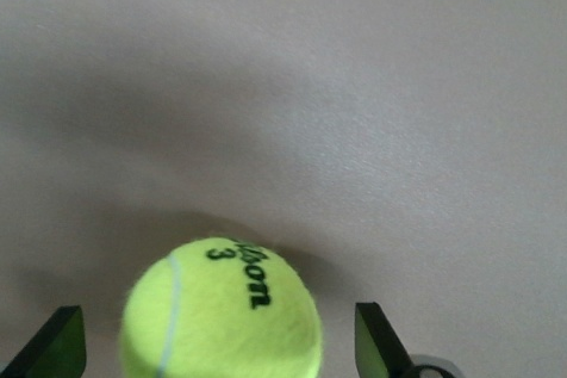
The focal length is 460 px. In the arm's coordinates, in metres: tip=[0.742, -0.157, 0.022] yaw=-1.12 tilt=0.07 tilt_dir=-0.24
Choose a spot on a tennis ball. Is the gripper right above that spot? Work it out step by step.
Tennis ball: pixel (219, 341)
Going straight down, the gripper lands at: (220, 321)
Error right in the image ≈ 0.000 m
Error up in the image ≈ 0.007 m (measured in the arm's xy plane; from this camera angle, the point appears below the landing spot)
Image right, in the arm's axes = (cos(yaw), sin(yaw)) = (cos(-1.12), sin(-1.12)) = (0.436, -0.900)
Image up, in the arm's axes = (-sin(yaw), cos(yaw)) = (0.900, 0.436)
Move = error right × image right + error up × image up = 0.000 × (0.436, -0.900) + 0.007 × (0.900, 0.436) = (0.006, 0.003) m
Target = tip + move = (0.742, -0.157) + (0.006, 0.003) = (0.748, -0.154) m
Distance to move = √(0.006² + 0.003²) = 0.007 m
Lined up (within 0.02 m)? 0.007 < 0.02, so yes
